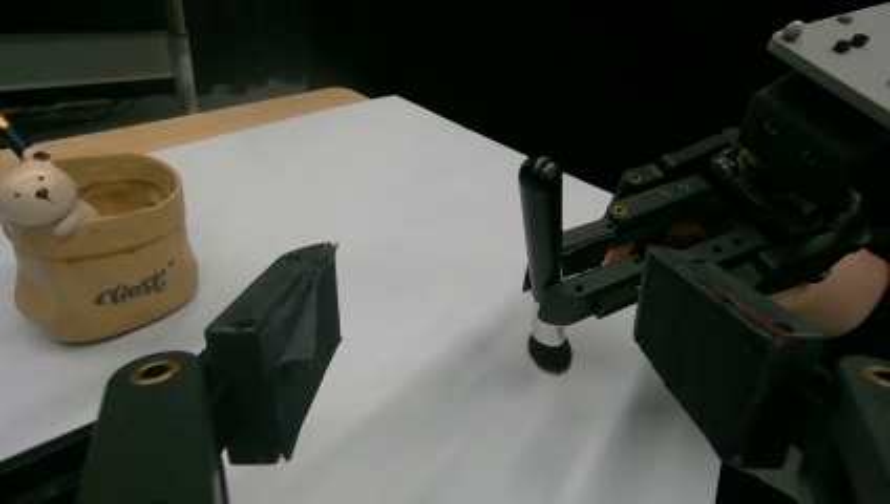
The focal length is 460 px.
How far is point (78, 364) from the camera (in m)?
0.234
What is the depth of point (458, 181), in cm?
48.1
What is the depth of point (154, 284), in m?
0.245
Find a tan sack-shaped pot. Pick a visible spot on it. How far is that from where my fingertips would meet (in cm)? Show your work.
Where the fingertips would meet: pixel (484, 282), depth ≈ 11.4 cm
Tan sack-shaped pot: pixel (106, 278), depth ≈ 22.5 cm
Ahead = object depth - fingertip depth = 22.5 - 11.4 = 11.1 cm
Right of the fingertips ≈ -17.9 cm
Down from the fingertips ≈ 0.5 cm
Straight-line distance = √(ahead² + right² + down²) = √(11.1² + (-17.9)² + 0.5²) = 21.1 cm
